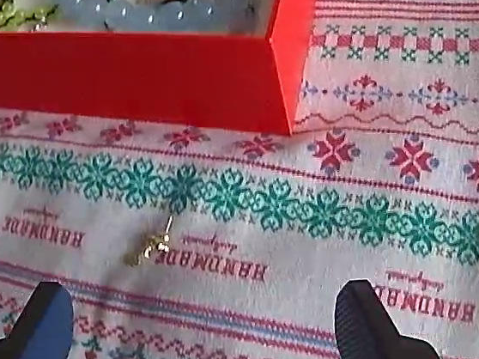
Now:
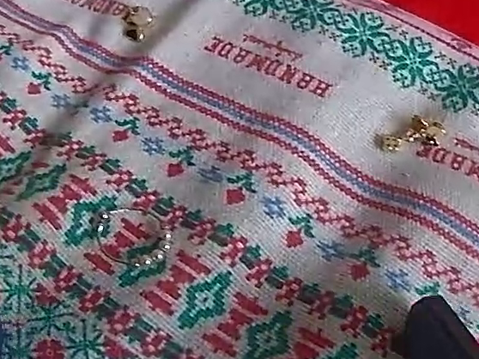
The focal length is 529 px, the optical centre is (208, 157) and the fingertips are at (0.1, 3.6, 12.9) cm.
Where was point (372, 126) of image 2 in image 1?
[121, 251]
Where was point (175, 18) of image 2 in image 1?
out of view
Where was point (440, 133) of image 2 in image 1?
[167, 240]
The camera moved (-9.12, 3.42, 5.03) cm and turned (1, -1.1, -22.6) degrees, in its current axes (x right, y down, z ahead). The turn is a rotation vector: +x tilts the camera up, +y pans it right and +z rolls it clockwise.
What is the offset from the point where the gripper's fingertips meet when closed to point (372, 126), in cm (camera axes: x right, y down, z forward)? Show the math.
Match in image 1: (121, 251)
Lens distortion: small
Without the rotation = (121, 251) rotated by (-1, 1.1, 22.6) degrees = (100, 221)
Parallax in x = 100 − 372 = -272 px
Pixels from centre = 100 − 208 = -108 px
Depth = (focal length × move right − pixels from centre × move ahead) ÷ parallax = (529 × (-9.12) − (-108) × 5.03) ÷ (-272) = (-4824.48 − (-543.24)) ÷ (-272) = -4281.24 ÷ (-272) = 15.7 cm
Right of the camera = (x − centre x) × depth ÷ focal length = (372 − 208) × 15.7 ÷ 529 = 4.9 cm
Down from the camera = (y − centre y) × depth ÷ focal length = (126 − 157) × 15.7 ÷ 529 = -0.9 cm
From the fingertips = (right, down, depth) − fingertips = (4.9, -0.9, 15.7) − (0.1, 3.6, 12.9) = (4.8, -4.5, 2.8) cm
If I closed now, would that point be between the fingertips? no
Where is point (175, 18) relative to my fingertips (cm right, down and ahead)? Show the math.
Match in image 1: out of view, so can't triangulate
Depth by eye ≈ 17.8 cm
Right of the camera = (x − centre x) × depth ÷ focal length = (175 − 208) × 17.8 ÷ 529 = -1.1 cm
Down from the camera = (y − centre y) × depth ÷ focal length = (18 − 157) × 17.8 ÷ 529 = -4.7 cm
From the fingertips = (right, down, depth) − fingertips = (-1.1, -4.7, 17.8) − (0.1, 3.6, 12.9) = (-1.2, -8.3, 4.9) cm
If I closed now, would that point be between the fingertips? no
